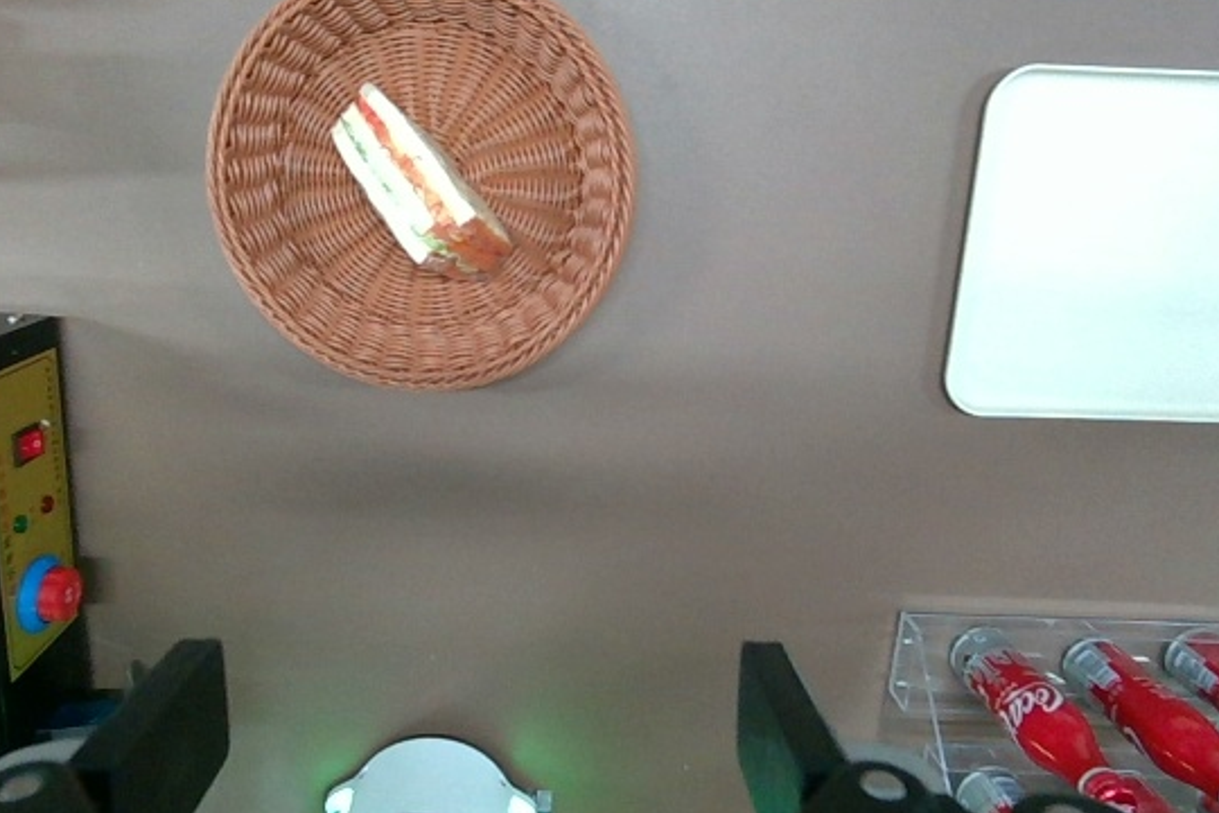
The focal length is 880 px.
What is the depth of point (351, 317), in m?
0.656
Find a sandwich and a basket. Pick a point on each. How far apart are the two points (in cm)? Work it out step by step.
Sandwich: pixel (441, 222), depth: about 53.4 cm
Basket: pixel (486, 64), depth: about 61.6 cm
Gap in the image plane: about 12.8 cm
Depth gap = 61.6 - 53.4 = 8.2 cm
Straight-line distance = sqrt(gap in the image plane^2 + depth gap^2) = sqrt(12.8^2 + 8.2^2) = 15.2 cm
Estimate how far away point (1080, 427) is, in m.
0.708
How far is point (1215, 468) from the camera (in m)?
0.718
